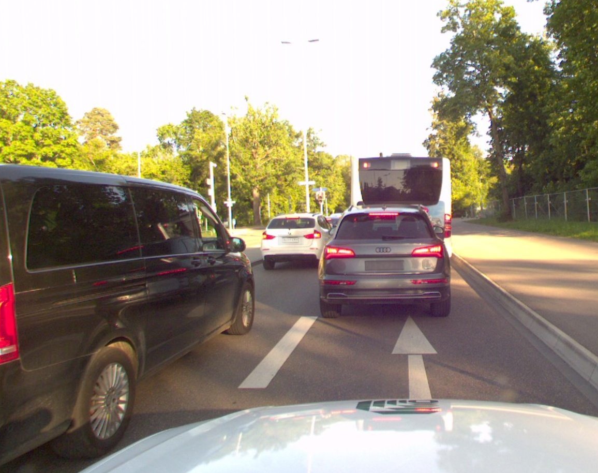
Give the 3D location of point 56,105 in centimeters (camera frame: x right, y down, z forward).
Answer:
(-3192, -1779, 7502)

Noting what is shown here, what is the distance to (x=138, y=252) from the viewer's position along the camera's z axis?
4058 millimetres

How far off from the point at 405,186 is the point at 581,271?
182 inches

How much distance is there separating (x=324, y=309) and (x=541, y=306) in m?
3.00

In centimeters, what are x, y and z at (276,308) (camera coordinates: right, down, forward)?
(-27, 113, 833)

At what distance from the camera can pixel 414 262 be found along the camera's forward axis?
6.51 metres

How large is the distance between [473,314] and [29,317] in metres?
5.67

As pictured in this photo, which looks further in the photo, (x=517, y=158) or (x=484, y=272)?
(x=517, y=158)

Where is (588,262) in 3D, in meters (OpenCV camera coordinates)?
(6.56, 0.60, 10.36)

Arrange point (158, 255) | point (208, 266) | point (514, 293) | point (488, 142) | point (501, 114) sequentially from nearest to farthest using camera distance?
point (158, 255)
point (208, 266)
point (514, 293)
point (501, 114)
point (488, 142)

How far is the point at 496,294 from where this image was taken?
825 centimetres

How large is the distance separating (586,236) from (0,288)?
61.6ft

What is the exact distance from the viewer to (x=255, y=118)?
6643 centimetres

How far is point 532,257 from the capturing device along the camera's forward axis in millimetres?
12132

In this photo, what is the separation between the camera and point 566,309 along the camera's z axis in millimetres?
6121

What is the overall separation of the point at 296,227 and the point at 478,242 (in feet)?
29.5

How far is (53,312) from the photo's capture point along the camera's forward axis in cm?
319

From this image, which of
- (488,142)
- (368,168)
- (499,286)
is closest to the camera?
(499,286)

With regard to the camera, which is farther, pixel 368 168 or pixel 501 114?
pixel 501 114

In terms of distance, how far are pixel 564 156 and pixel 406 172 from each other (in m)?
25.3

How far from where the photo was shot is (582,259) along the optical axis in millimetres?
11088

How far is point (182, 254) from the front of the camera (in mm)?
4753

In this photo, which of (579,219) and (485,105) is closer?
(579,219)
